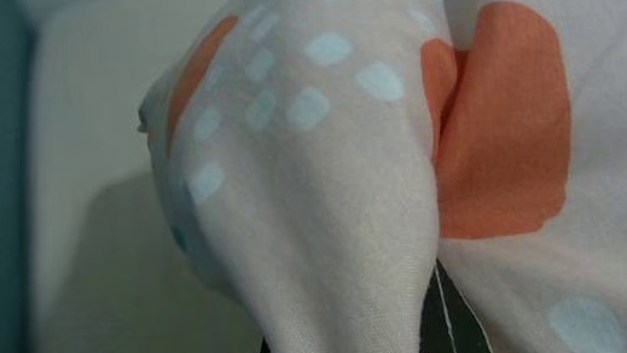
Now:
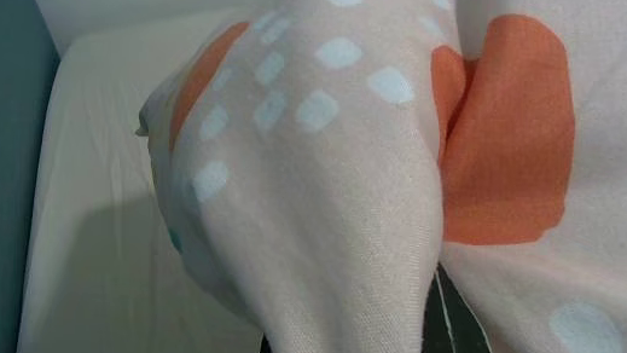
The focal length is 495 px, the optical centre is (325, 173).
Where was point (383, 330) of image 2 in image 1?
moved
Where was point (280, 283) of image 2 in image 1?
moved
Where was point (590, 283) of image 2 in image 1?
moved
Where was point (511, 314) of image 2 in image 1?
moved
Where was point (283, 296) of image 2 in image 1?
moved
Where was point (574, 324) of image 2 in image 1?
moved
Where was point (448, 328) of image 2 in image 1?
on the gripper
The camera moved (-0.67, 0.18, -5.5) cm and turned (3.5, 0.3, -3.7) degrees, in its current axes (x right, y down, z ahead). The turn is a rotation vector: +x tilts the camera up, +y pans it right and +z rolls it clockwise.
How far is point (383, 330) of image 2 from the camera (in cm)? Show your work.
In image 1: it moved, so can't triangulate
Depth ≈ 6.0 cm
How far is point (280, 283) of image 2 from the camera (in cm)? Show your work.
In image 1: it moved, so can't triangulate
Depth ≈ 6.8 cm
